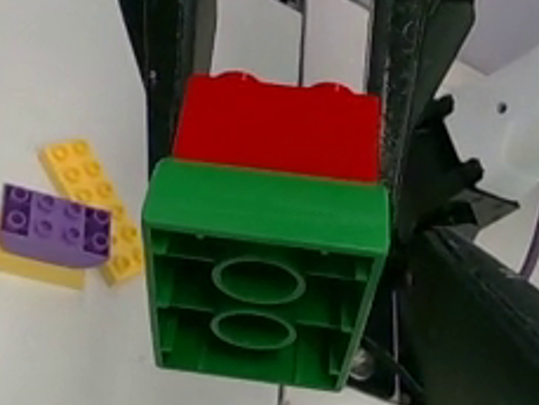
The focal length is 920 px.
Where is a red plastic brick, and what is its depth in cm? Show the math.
Location: (243, 123)
Edge pixels: (183, 112), (379, 137)
Size in pixels = √((379 - 183)² + (137 - 112)²) = 198 px
Actual size ≈ 3.0 cm
Depth = focal length × actual size / size in pixels = 920 × 3.0 / 198 = 13.9 cm
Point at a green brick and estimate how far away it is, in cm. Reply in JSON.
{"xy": [264, 260], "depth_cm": 11.9}
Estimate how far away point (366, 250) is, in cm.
11.2
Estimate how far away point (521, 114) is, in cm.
51.1
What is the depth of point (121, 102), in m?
0.62
